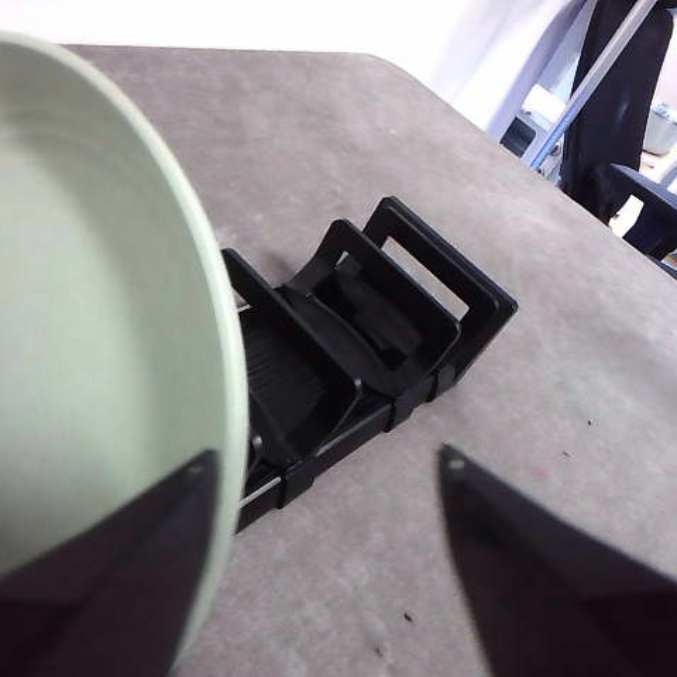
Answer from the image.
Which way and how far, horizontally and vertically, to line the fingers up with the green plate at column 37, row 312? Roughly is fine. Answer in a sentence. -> Translate 91 mm left and 9 mm up.
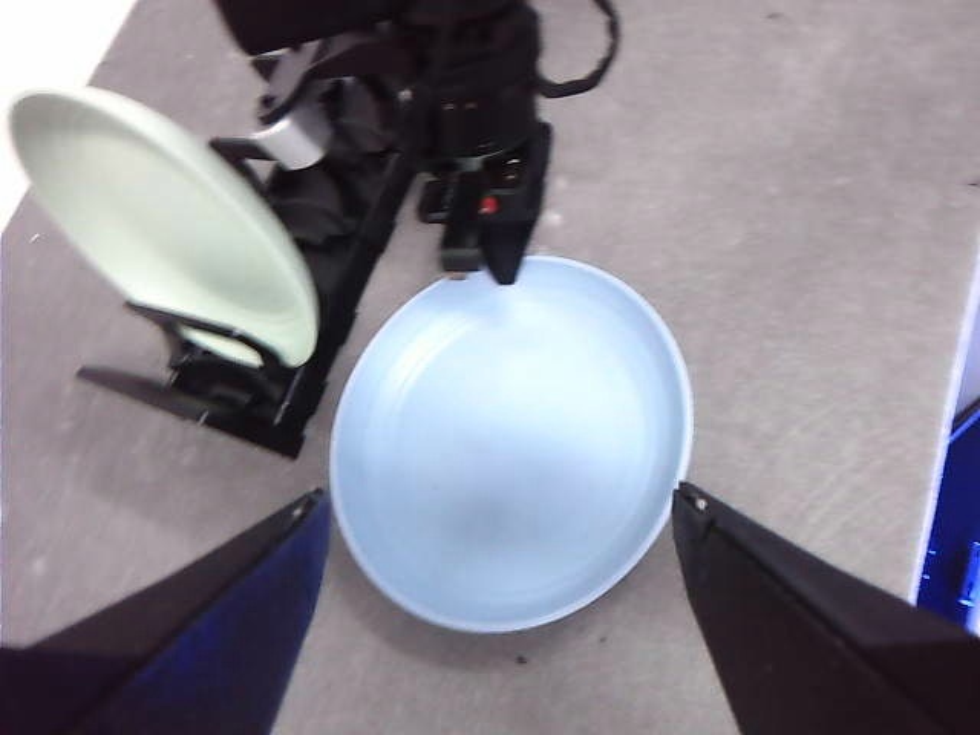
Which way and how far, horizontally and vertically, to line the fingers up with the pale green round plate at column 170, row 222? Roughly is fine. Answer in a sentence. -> Translate 199 mm left and 7 mm up.
